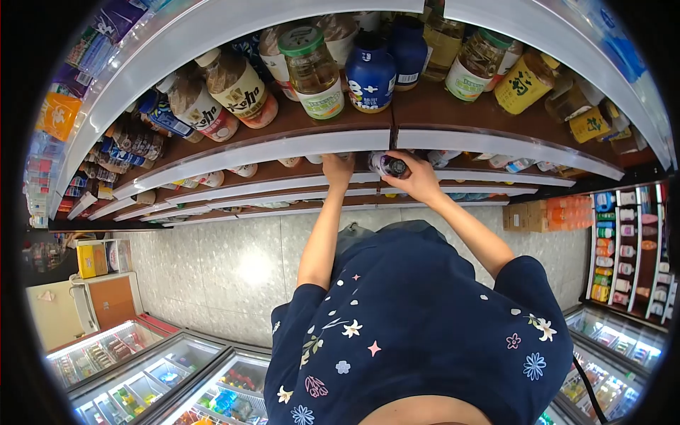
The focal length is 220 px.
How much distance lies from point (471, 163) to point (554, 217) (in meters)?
0.871

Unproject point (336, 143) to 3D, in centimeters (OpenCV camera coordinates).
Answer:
(-3.6, -18.9, 46.6)

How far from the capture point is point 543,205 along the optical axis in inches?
36.98

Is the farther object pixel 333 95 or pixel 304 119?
pixel 304 119

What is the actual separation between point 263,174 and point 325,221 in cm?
36.7

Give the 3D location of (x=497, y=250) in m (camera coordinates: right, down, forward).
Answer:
(0.264, 0.043, 0.332)

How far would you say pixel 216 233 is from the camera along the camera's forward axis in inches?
63.65

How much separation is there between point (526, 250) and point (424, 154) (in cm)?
155.9

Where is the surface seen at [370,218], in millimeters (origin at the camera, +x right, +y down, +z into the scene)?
(115, -55, 1426)

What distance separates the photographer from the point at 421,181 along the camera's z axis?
0.398m

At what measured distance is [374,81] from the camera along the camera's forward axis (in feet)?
0.737

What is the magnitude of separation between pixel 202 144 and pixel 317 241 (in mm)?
317

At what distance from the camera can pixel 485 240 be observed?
1.120 feet

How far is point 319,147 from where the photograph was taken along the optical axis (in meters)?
0.478

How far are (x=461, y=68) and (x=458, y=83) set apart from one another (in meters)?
0.032

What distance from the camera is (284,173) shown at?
652 millimetres

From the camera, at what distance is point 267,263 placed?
1562mm

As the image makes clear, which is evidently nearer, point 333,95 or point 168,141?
point 333,95

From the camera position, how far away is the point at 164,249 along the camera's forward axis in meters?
1.753

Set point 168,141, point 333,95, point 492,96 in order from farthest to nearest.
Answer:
1. point 168,141
2. point 492,96
3. point 333,95

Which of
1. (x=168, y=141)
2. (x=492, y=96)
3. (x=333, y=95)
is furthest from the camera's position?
(x=168, y=141)

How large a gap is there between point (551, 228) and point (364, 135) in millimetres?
1263
